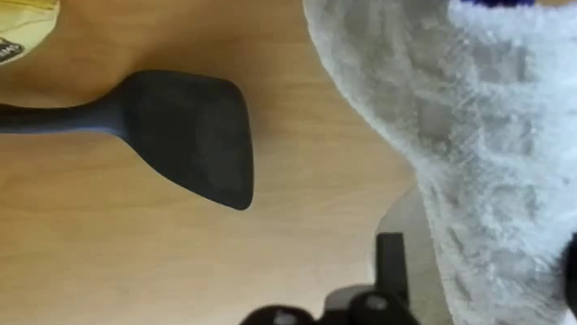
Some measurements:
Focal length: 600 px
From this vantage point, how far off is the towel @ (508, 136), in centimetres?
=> The depth is 14.2 centimetres.
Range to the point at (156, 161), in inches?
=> The depth is 17.7 inches.
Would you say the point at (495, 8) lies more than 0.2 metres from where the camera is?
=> no
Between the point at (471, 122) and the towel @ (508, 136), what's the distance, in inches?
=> Roughly 0.4 inches.
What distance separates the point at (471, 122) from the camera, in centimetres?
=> Depth: 14.4 centimetres.
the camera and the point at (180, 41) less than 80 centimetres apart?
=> yes
